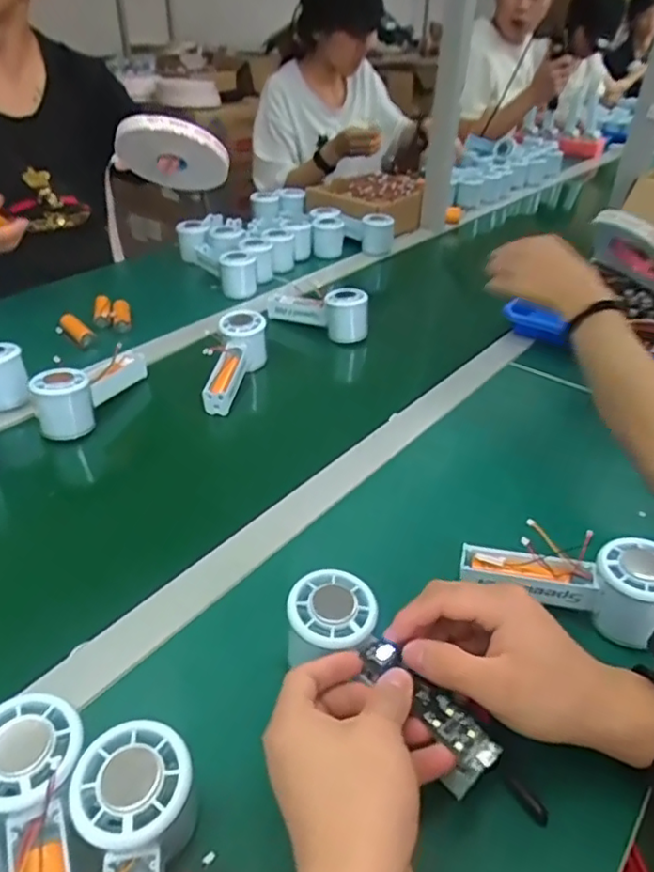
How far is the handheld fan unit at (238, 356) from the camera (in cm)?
72.0
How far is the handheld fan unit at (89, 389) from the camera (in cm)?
67.3
